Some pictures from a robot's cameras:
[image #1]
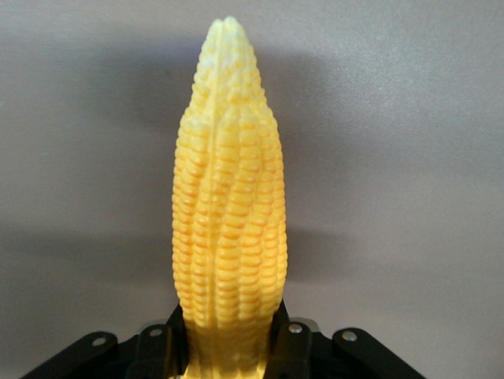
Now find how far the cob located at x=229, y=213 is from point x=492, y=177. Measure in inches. 5.5
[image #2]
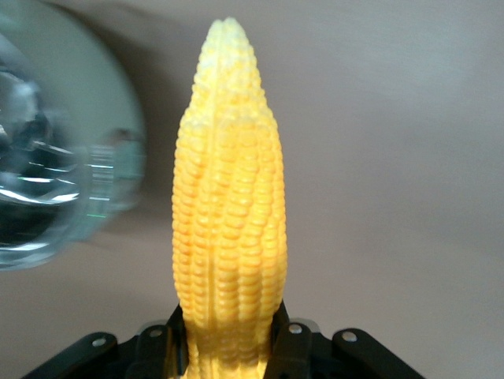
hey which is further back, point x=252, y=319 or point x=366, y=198 point x=366, y=198
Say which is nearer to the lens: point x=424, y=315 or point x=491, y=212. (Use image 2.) point x=491, y=212
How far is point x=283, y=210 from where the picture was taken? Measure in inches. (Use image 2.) 4.7
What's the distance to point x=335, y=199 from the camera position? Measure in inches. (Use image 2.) 15.1
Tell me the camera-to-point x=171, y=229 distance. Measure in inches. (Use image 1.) 7.1
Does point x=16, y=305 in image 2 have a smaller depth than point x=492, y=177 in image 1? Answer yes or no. no
